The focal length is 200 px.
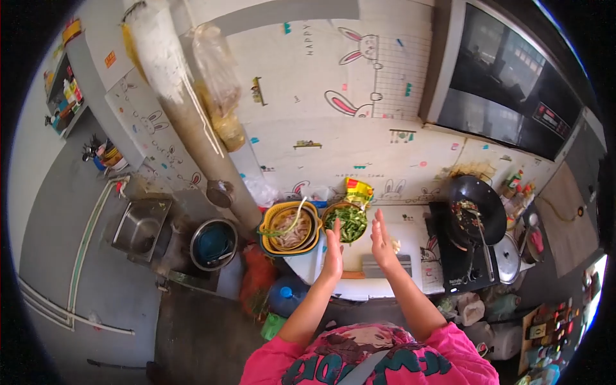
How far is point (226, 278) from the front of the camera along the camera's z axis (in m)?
1.111

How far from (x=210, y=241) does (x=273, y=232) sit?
0.598 m

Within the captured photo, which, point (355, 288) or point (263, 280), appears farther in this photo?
point (263, 280)

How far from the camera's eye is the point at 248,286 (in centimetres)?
116.3

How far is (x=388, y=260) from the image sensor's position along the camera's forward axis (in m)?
0.369

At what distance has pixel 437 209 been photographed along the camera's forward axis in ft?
2.431

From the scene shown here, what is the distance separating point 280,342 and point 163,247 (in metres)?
1.110

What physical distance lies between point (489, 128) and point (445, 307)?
1603 mm

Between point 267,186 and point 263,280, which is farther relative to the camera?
point 263,280

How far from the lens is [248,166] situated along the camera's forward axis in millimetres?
758

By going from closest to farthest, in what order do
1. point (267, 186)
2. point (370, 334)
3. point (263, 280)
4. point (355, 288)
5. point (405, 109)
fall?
1. point (370, 334)
2. point (405, 109)
3. point (355, 288)
4. point (267, 186)
5. point (263, 280)

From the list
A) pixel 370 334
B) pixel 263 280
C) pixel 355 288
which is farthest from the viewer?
pixel 263 280

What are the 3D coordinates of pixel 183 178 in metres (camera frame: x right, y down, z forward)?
(-0.649, -0.128, 0.854)

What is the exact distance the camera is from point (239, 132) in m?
0.525

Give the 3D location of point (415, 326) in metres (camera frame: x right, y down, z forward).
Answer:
(0.227, 0.267, 0.322)

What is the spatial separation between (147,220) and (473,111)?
282.3 cm

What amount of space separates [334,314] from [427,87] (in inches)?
54.26

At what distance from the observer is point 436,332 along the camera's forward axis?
264mm

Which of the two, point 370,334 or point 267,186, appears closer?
point 370,334

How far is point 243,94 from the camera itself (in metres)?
0.488

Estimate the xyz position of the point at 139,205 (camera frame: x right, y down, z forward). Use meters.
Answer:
(-1.280, 0.014, 1.070)

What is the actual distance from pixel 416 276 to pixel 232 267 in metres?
1.066

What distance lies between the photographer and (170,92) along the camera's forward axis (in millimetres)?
296
